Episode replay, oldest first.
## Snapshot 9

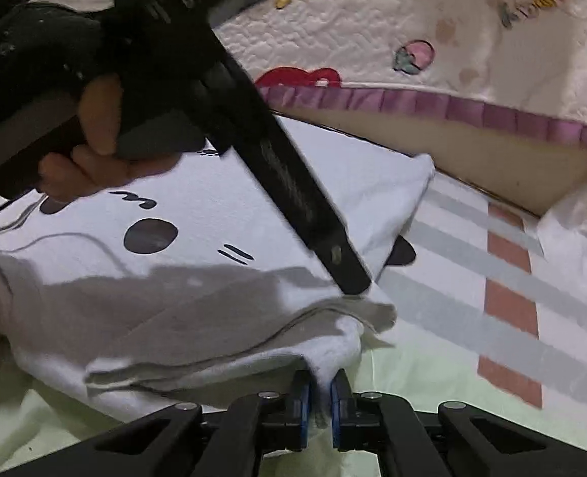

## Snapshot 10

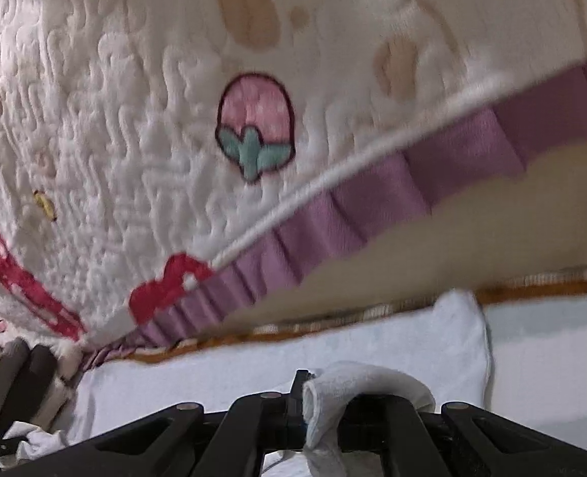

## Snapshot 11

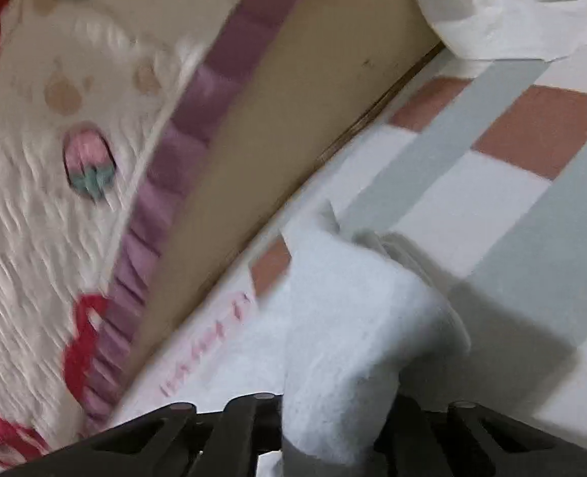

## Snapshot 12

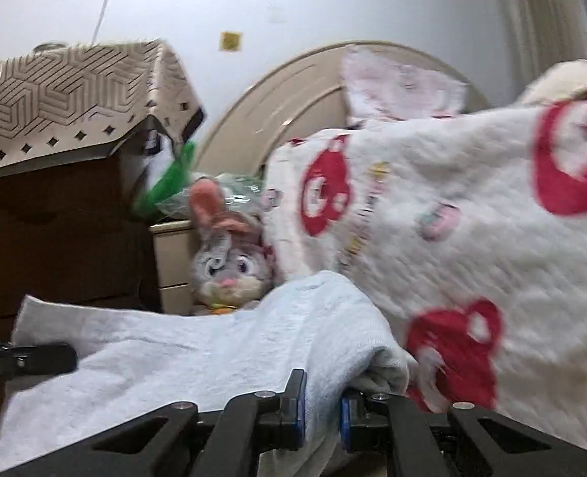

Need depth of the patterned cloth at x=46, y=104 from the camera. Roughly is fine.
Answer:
The camera is 523 millimetres from the patterned cloth at x=46, y=104.
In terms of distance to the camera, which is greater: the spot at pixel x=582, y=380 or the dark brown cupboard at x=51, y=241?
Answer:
The dark brown cupboard at x=51, y=241.
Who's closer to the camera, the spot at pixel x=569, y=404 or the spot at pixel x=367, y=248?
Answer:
The spot at pixel x=569, y=404 is nearer.
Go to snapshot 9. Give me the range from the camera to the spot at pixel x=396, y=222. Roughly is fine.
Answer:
It's 417 millimetres away.
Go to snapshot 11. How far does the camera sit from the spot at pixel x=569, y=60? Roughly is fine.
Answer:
178 millimetres, roughly.
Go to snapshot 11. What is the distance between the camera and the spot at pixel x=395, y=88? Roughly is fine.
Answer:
I'd say 350 millimetres.
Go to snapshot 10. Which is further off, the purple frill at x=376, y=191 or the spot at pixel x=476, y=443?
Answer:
I think the purple frill at x=376, y=191.
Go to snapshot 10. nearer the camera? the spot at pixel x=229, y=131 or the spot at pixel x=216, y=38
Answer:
The spot at pixel x=216, y=38, it seems.
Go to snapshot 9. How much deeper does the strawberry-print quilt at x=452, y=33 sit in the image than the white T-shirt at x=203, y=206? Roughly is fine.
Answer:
Estimated 179 millimetres.
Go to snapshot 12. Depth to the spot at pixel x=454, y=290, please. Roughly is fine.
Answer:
Approximately 498 millimetres.
